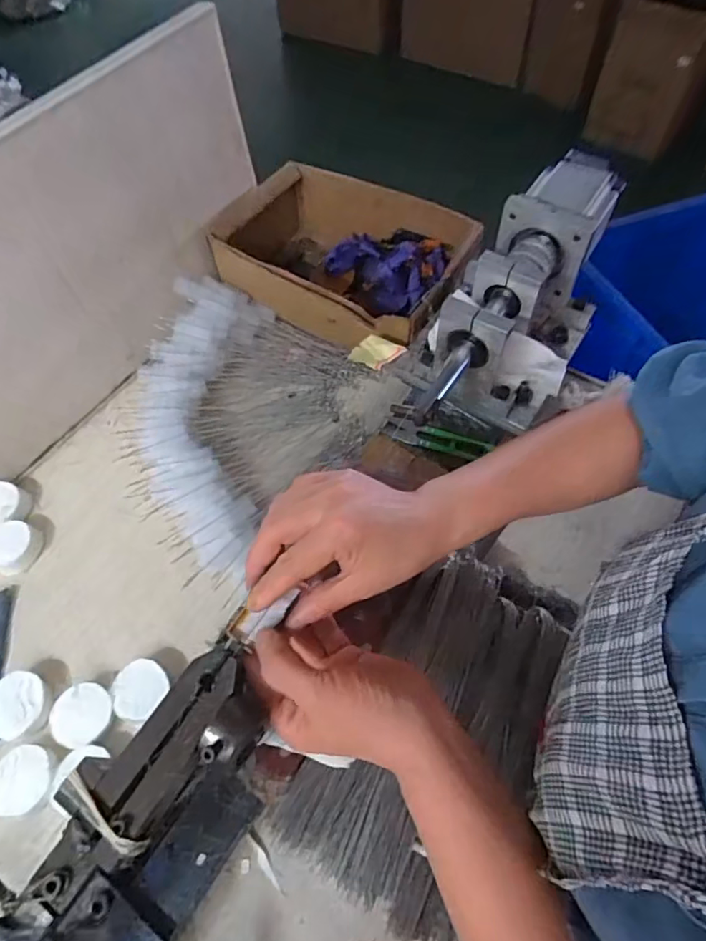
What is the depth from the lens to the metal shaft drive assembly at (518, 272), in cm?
53.7
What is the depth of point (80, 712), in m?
0.435
